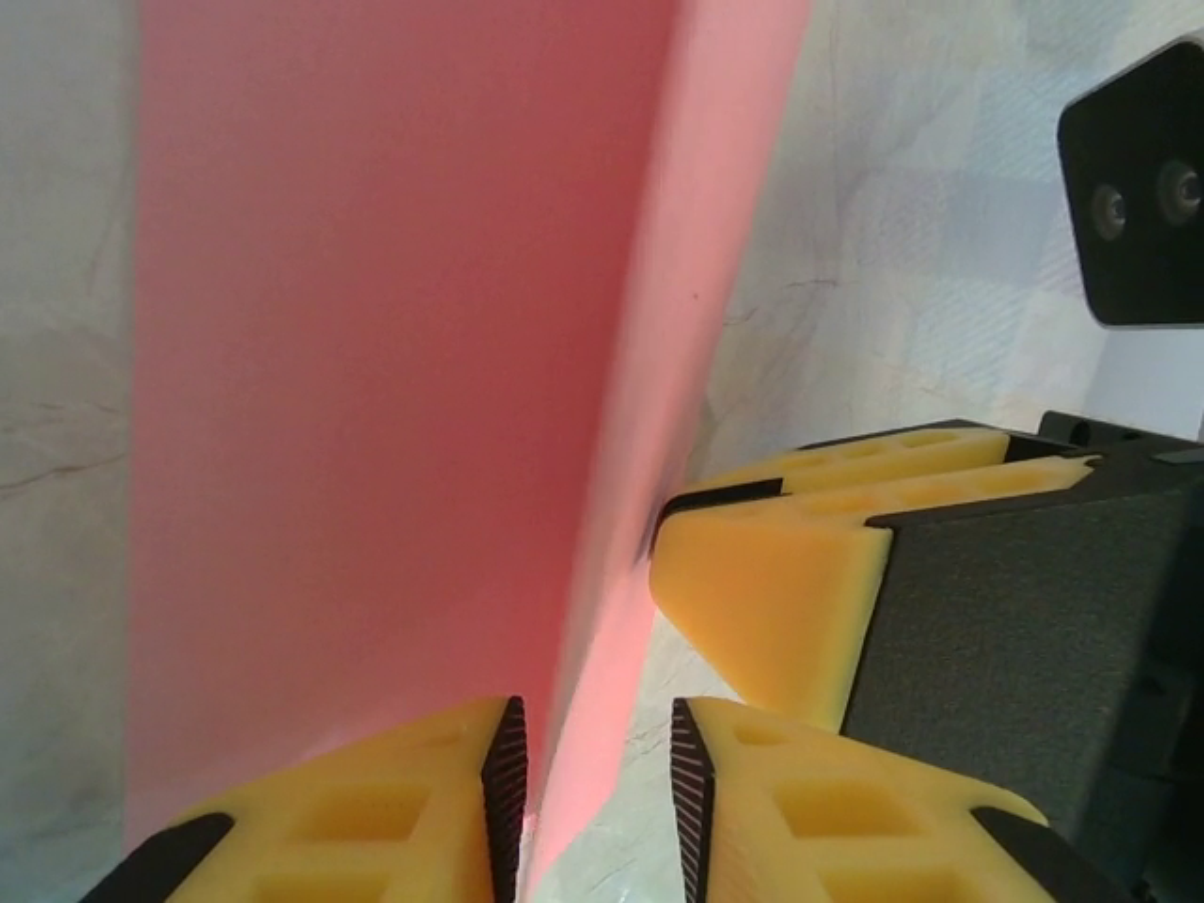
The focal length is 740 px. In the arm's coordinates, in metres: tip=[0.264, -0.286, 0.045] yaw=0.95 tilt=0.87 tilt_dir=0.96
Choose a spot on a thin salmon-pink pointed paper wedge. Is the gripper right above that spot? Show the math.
Thin salmon-pink pointed paper wedge: at (441, 230)
Going straight down, the gripper lands at: (451, 640)
Gap right in the image ≈ 0.003 m
Gap up in the image ≈ 0.059 m
Image right, in the arm's axes = (cos(yaw), sin(yaw)) = (cos(0.95), sin(0.95)) = (0.582, 0.813)
Image up, in the arm's axes = (-sin(yaw), cos(yaw)) = (-0.813, 0.582)
Move = gap right * image right + gap up * image up = 0.003 * (0.582, 0.813) + 0.059 * (-0.813, 0.582) = (-0.046, 0.037) m
Target = tip + move = (0.264, -0.286) + (-0.046, 0.037) = (0.218, -0.249) m
Length of the move = sqrt((-0.046)^2 + 0.037^2) = 0.059 m
Lined up (within 0.02 m)? 0.059 >= 0.02, so no
